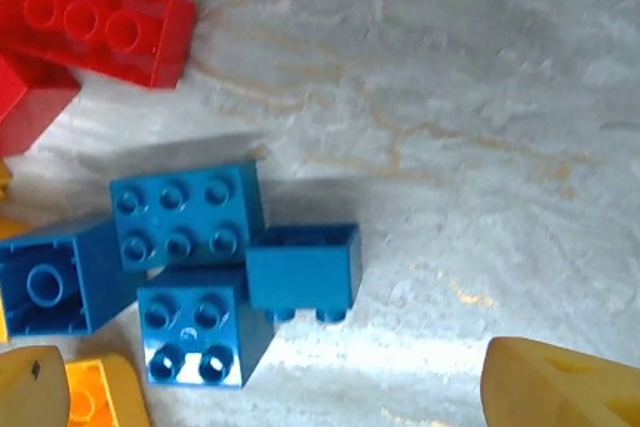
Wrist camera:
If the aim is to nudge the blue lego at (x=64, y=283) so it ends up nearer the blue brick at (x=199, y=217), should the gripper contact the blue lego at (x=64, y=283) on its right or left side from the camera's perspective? Left.
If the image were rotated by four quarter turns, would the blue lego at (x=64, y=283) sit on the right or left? Left.
